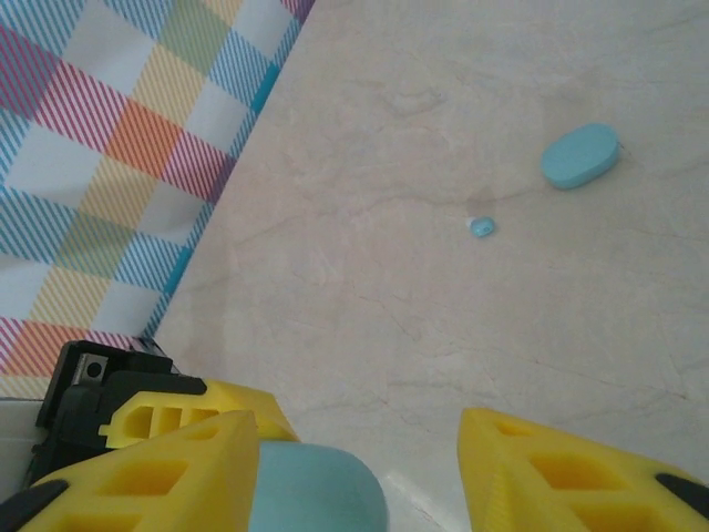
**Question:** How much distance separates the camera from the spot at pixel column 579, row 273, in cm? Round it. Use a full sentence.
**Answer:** Looking through the camera, the spot at pixel column 579, row 273 is about 35 centimeters away.

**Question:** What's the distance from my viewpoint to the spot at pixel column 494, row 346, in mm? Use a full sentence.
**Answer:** From the lens, the spot at pixel column 494, row 346 is about 378 millimeters away.

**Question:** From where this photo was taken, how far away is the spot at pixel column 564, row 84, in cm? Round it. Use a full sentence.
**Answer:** In this image, the depth of the spot at pixel column 564, row 84 is roughly 40 centimeters.

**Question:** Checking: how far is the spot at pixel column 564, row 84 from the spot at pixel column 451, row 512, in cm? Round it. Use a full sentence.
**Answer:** Measured in 3D, the distance from the spot at pixel column 564, row 84 to the spot at pixel column 451, row 512 is 40 centimeters.

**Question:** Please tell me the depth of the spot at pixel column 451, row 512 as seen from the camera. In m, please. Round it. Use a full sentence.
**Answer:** The range from the camera to the spot at pixel column 451, row 512 is 0.36 meters.

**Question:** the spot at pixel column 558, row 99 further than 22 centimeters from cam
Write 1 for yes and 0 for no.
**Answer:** 1

